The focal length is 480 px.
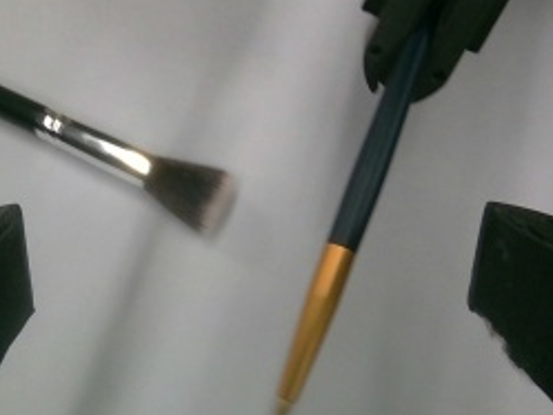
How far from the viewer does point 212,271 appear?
17.9cm

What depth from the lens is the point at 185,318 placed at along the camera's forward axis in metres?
0.171

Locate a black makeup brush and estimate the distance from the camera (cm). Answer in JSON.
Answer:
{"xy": [54, 129], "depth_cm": 16.8}

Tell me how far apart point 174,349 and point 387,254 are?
92 mm

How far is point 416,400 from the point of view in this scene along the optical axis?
18.6cm

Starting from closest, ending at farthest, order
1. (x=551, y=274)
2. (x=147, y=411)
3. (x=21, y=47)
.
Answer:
1. (x=551, y=274)
2. (x=147, y=411)
3. (x=21, y=47)

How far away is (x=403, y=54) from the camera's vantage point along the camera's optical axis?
0.134 metres

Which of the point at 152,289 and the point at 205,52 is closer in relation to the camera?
the point at 152,289

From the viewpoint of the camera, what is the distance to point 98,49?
193 millimetres

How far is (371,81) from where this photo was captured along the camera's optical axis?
5.58 inches

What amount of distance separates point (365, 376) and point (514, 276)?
10.8 centimetres

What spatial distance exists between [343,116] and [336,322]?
0.088m

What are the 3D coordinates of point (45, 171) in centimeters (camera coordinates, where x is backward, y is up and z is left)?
(-17.2, 1.3, 8.7)

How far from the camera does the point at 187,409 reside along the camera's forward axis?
162 millimetres

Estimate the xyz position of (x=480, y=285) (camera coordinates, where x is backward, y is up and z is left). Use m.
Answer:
(-0.095, -0.014, -0.037)

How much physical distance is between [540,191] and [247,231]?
135 millimetres

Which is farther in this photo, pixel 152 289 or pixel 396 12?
pixel 152 289

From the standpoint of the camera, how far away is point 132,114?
18.9cm
